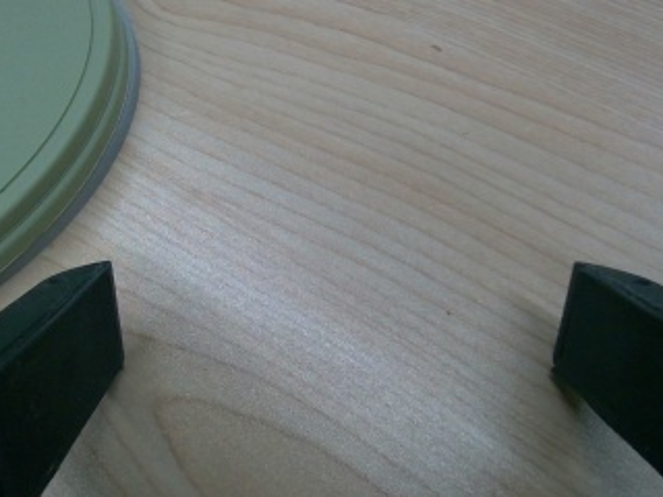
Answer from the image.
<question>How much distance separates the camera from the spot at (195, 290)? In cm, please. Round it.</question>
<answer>10 cm</answer>
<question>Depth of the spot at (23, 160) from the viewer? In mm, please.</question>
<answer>104 mm</answer>
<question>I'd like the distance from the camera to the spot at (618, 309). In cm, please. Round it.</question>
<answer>7 cm</answer>
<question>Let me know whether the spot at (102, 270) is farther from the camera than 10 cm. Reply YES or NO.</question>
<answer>NO</answer>
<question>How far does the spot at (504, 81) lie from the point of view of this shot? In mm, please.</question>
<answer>137 mm</answer>
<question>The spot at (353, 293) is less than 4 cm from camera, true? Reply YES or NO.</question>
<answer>NO</answer>
